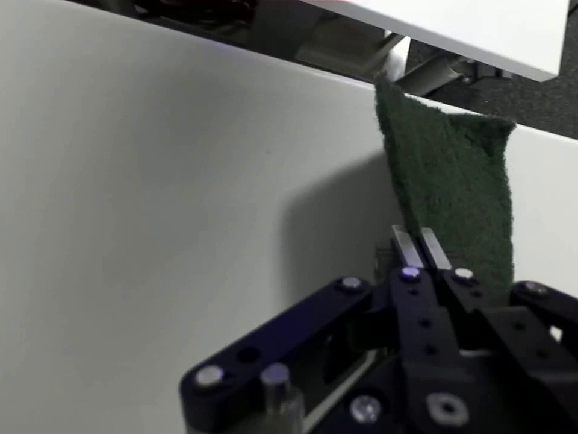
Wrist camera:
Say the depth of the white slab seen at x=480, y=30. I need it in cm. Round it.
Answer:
44
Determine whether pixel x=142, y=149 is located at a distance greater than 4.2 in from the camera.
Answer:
yes
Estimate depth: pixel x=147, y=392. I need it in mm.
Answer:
194
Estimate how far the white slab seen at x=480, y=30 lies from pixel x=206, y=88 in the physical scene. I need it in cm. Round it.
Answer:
38
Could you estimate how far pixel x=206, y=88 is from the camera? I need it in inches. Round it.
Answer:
8
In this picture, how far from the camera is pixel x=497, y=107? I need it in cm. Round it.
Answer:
127
